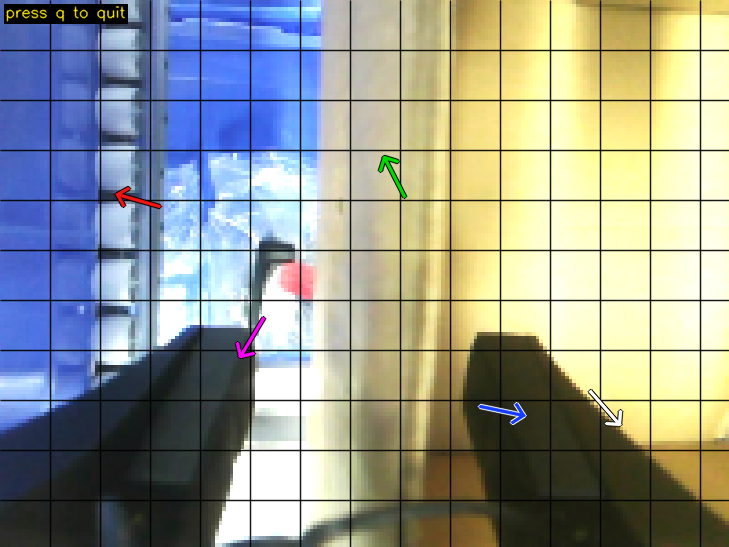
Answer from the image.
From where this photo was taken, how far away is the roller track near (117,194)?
~36.5 centimetres
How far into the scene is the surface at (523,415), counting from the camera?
~8.8 centimetres
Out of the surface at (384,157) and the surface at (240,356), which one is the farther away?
the surface at (240,356)
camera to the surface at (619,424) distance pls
~33.1 centimetres
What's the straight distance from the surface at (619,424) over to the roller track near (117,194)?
~33.8 centimetres
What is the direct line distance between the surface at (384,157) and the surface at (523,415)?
~4.5 centimetres
